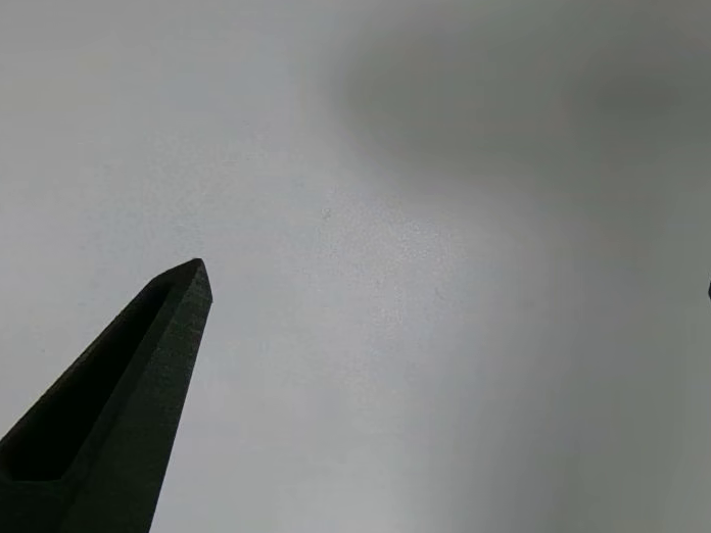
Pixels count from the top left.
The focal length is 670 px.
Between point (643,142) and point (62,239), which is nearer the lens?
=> point (643,142)
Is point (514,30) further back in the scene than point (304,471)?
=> no
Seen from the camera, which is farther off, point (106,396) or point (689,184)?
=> point (689,184)
